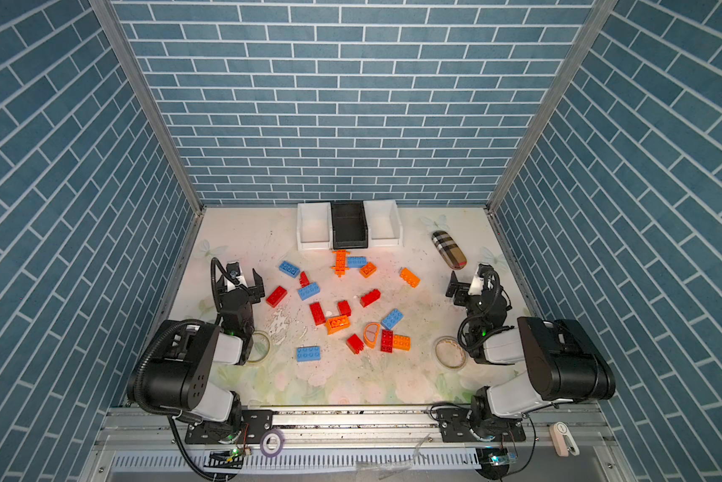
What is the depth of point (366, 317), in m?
0.941
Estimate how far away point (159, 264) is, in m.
1.010
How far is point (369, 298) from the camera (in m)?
0.960
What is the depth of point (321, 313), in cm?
92.6
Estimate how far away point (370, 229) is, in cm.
106.3
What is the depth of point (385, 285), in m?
1.010
